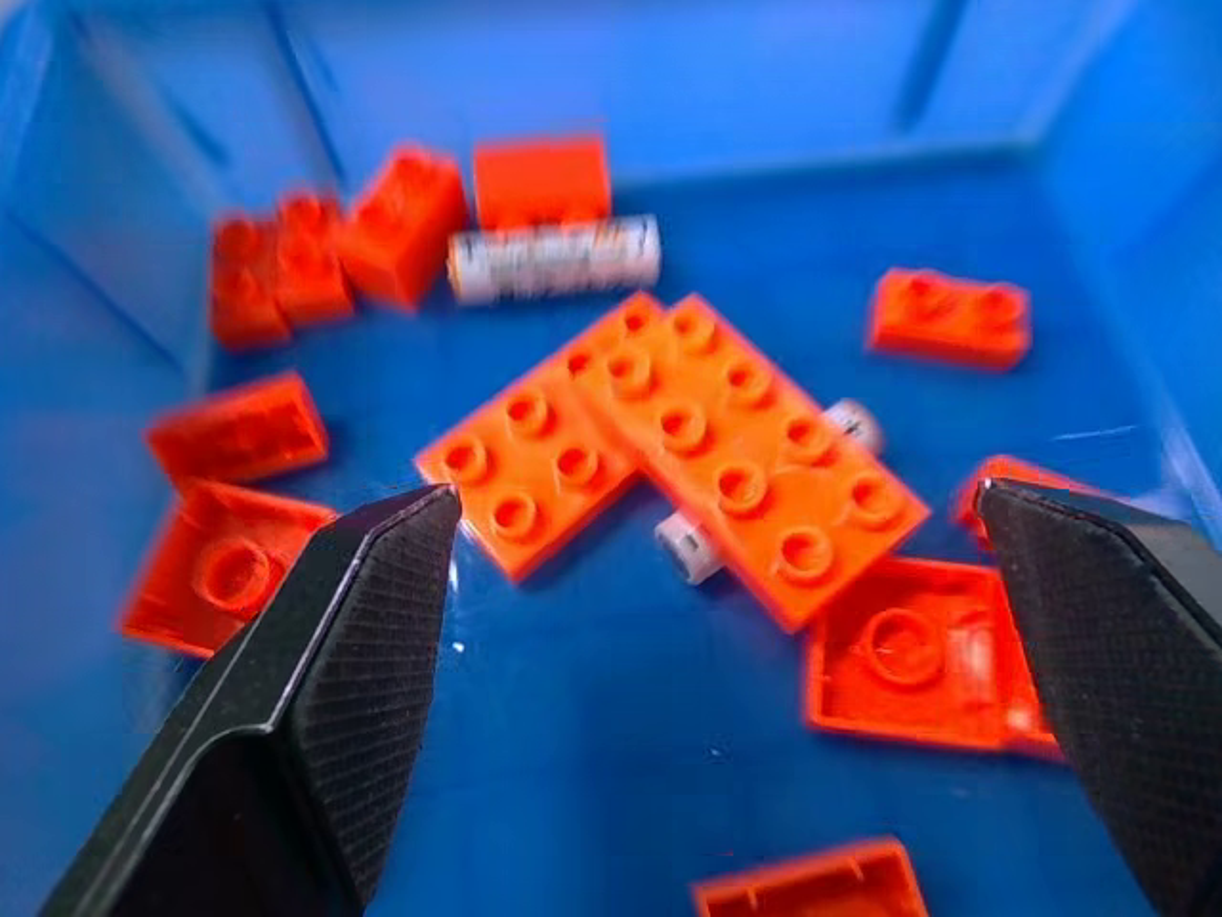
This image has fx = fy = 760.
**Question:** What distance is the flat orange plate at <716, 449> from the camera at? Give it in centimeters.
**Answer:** About 14.4 cm.

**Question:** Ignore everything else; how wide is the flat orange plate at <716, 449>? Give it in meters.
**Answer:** About 0.034 m.

